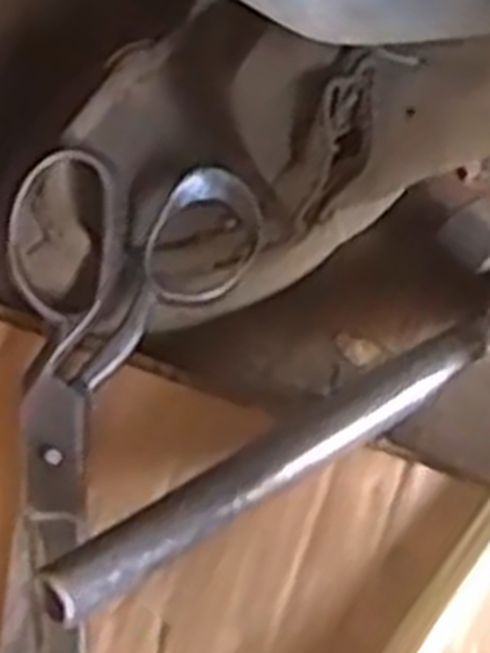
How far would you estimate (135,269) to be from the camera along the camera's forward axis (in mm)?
454

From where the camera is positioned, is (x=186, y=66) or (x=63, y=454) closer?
(x=63, y=454)

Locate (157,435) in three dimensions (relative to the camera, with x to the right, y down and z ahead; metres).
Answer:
(-0.031, 0.039, 0.440)

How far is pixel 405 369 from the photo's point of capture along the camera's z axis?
447mm

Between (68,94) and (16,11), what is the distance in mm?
87

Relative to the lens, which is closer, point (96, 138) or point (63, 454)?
point (63, 454)

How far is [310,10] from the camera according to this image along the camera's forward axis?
0.36 metres

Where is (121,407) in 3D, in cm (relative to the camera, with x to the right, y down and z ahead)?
(-4.4, 2.9, 44.0)

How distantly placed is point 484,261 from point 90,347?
0.522 feet

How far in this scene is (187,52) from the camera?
1.568 feet

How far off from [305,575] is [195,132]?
6.69 inches

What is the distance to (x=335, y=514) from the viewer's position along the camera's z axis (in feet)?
1.42

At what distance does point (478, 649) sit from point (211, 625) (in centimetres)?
9.2

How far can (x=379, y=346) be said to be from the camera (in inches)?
19.68

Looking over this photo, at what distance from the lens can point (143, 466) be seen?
43.6 cm

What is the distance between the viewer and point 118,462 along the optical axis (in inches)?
17.12

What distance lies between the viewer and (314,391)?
0.49 meters

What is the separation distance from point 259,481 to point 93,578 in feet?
0.22

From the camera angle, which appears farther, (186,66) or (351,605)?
(186,66)

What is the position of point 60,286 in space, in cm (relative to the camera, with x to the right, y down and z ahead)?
(-6.8, -1.5, 45.1)

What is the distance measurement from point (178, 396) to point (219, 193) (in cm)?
7.5
